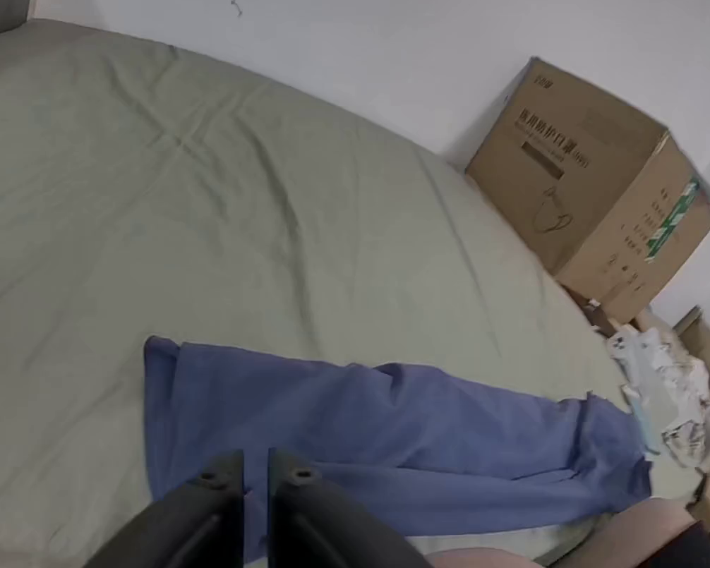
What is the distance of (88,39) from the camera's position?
694 millimetres

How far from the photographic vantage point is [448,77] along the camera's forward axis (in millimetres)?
1203

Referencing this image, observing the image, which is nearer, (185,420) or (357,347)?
(185,420)

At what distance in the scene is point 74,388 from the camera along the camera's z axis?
0.189m

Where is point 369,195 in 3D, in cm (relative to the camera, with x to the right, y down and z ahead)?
(2.8, -15.0, 67.8)

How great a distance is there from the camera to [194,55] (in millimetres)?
916

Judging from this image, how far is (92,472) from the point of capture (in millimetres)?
163

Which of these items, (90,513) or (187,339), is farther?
(187,339)

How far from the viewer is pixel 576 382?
2.006ft

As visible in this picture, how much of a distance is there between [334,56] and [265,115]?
50.0 centimetres

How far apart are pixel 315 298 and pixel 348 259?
4.05 inches

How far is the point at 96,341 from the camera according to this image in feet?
0.721

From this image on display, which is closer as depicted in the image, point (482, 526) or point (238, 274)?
point (482, 526)

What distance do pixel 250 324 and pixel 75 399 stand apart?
0.151 metres

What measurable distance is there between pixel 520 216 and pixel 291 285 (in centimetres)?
98.8

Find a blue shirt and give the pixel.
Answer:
(382, 433)

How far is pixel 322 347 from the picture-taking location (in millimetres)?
338

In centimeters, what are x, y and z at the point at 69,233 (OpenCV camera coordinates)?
(-23.1, -4.3, 27.0)
